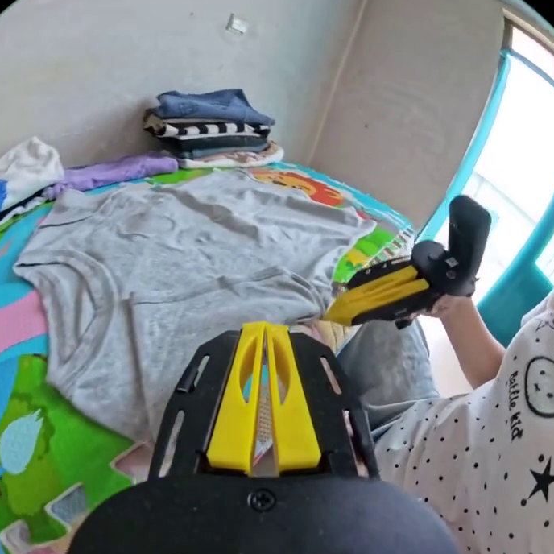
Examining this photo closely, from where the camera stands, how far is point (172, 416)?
0.204ft

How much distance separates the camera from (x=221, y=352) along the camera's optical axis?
0.09m

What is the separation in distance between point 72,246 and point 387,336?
33.82 inches

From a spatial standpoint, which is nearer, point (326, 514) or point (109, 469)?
point (326, 514)

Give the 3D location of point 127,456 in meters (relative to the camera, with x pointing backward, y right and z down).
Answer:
(-0.149, -0.153, 0.173)

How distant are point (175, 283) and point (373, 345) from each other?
60.7 centimetres

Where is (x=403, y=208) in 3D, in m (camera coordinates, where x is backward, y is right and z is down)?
(-1.959, 1.182, -0.691)

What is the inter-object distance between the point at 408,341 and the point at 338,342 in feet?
1.19

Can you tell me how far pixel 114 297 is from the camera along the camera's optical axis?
0.28 m

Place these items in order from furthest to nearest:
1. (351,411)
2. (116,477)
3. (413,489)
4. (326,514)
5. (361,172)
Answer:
(361,172) > (413,489) > (116,477) > (351,411) > (326,514)

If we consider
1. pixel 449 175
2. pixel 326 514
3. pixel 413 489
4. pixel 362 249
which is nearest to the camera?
pixel 326 514

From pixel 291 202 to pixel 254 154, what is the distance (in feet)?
1.88

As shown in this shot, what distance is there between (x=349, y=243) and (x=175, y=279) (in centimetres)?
42.9

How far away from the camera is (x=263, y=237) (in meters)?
0.49

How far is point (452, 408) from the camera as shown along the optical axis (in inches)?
12.15

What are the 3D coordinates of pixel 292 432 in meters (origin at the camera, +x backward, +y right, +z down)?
(-0.060, 0.005, 0.048)

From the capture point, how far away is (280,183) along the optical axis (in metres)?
0.92

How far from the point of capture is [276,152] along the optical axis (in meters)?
1.19

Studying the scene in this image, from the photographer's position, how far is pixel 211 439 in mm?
57

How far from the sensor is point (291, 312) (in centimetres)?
32.6

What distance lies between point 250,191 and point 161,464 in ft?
2.46

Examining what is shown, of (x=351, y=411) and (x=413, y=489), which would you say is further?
(x=413, y=489)
